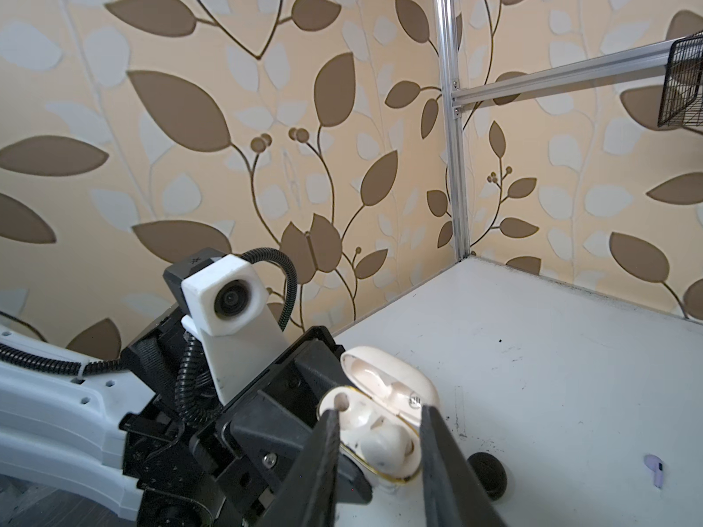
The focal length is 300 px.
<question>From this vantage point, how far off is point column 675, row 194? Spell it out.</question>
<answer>Eighteen inches</answer>
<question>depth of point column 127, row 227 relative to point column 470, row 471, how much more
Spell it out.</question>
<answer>Eighteen inches</answer>
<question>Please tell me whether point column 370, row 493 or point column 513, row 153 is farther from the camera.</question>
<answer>Point column 513, row 153</answer>
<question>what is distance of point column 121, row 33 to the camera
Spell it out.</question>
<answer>Eighteen inches</answer>
